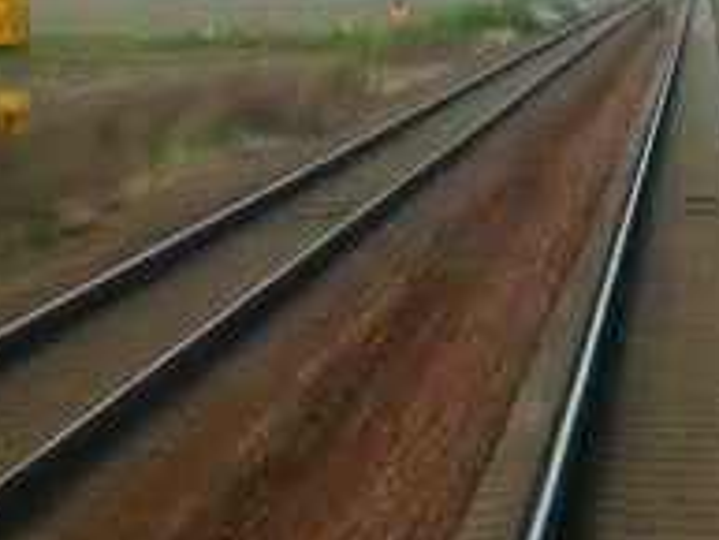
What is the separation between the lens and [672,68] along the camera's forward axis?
62.5m

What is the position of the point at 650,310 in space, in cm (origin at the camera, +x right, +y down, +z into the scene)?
(235, 33, 2035)

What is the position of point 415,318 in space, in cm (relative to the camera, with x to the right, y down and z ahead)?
(44, 38, 1997)

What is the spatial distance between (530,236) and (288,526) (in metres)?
13.3

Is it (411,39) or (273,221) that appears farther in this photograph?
(411,39)

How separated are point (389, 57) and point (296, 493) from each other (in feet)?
180

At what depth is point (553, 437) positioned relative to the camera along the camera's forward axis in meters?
14.6

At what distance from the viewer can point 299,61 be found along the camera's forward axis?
6205cm

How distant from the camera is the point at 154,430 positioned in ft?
50.3

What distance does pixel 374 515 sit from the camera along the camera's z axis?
42.6ft

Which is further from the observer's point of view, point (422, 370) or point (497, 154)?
point (497, 154)

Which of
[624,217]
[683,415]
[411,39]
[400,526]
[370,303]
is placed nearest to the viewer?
[400,526]

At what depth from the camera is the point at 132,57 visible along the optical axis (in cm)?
7015

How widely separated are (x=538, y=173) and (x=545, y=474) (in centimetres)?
2026

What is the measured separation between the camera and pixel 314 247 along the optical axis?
24.1 metres

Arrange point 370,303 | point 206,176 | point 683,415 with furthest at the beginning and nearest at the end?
point 206,176 → point 370,303 → point 683,415

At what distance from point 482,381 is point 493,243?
27.1 ft

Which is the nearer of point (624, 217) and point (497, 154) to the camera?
point (624, 217)

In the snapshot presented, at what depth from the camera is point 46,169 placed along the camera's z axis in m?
32.6

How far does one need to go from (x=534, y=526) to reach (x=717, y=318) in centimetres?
840

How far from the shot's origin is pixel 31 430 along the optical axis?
15242 millimetres

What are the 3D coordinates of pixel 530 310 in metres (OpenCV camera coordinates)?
(1.37, 0.33, 20.25)

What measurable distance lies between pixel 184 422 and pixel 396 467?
1843mm
